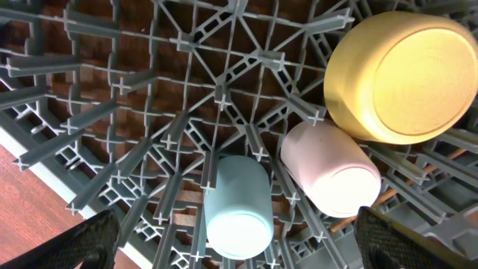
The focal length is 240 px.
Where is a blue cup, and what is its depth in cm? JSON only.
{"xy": [238, 209], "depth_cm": 19.6}
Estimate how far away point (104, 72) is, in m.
0.249
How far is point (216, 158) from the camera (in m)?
0.245
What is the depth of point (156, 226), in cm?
30.8
